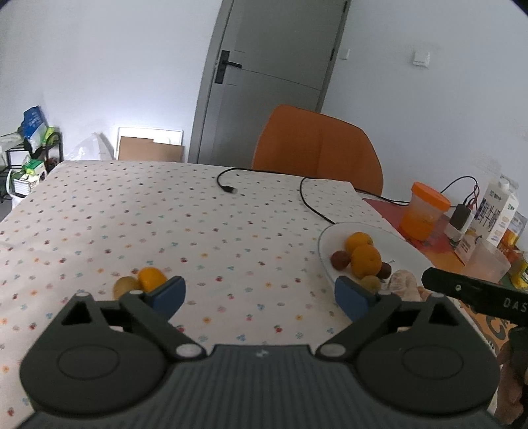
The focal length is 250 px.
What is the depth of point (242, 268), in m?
0.267
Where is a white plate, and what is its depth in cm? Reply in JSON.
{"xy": [393, 247], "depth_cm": 34.1}
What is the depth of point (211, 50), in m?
1.251
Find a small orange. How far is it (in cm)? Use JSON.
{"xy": [365, 261], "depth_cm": 27.6}
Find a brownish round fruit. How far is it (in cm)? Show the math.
Pixel: (340, 259)
Endpoints: (333, 267), (347, 252)
Apparent size = √((347 - 333)² + (267 - 252)²) = 21 px
Physical size ≈ 2.5 cm
Distance from the camera = focal length · physical size / apparent size = 250 · 2.5 / 21 = 29.8 cm
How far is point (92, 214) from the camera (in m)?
0.274
